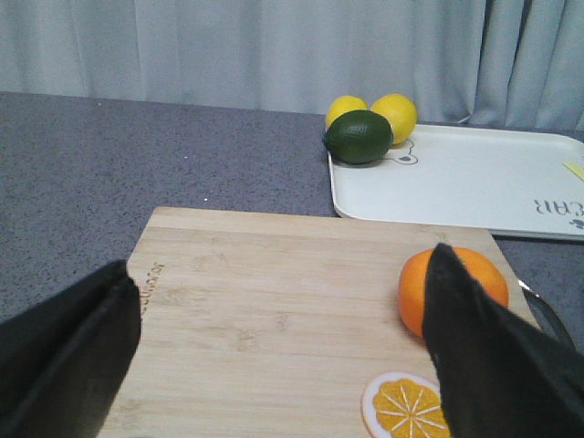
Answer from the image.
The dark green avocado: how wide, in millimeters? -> 77
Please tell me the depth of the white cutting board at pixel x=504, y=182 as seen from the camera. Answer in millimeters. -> 561
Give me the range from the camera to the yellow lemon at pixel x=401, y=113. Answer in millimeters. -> 599
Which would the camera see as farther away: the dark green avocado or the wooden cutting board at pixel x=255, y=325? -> dark green avocado
